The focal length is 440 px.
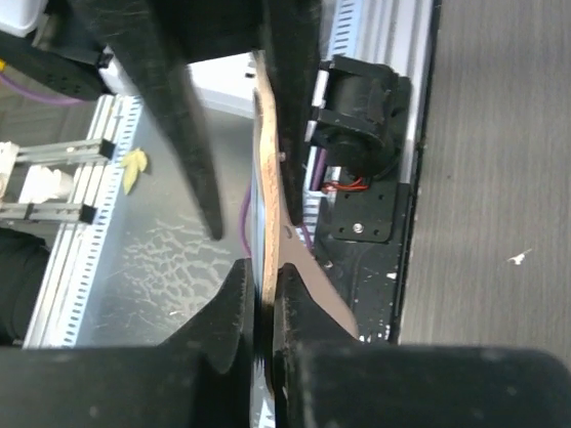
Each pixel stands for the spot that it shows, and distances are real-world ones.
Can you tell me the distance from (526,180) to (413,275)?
141mm

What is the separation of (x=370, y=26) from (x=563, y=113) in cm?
25.5

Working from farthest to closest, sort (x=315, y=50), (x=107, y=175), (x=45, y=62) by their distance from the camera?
(x=107, y=175), (x=45, y=62), (x=315, y=50)

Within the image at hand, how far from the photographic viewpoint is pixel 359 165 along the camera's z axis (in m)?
0.441

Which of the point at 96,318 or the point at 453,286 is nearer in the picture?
the point at 453,286

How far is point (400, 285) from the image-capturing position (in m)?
0.461

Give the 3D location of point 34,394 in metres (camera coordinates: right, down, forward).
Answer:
(-0.018, 0.013, 0.031)

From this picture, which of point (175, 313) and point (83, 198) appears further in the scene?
point (83, 198)

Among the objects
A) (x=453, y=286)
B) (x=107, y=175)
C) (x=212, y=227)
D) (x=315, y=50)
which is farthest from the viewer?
(x=107, y=175)

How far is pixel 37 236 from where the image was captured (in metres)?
0.839

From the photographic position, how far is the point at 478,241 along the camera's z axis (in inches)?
17.13

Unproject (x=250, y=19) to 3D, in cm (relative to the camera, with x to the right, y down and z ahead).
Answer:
(-1.2, -6.7, 15.1)

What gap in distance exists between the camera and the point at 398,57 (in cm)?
53.8

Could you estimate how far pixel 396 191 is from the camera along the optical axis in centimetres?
48.1

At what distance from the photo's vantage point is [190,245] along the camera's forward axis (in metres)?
0.604

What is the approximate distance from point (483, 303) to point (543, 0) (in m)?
0.330

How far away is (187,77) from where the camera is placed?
0.146 meters

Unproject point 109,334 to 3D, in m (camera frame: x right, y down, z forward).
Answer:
(-0.253, 0.173, 0.626)

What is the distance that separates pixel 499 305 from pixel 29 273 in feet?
2.523

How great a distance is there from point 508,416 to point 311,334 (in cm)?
5.5

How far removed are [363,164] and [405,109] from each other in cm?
11.4

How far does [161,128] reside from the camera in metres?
0.143

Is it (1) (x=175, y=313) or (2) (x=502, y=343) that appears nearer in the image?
(2) (x=502, y=343)
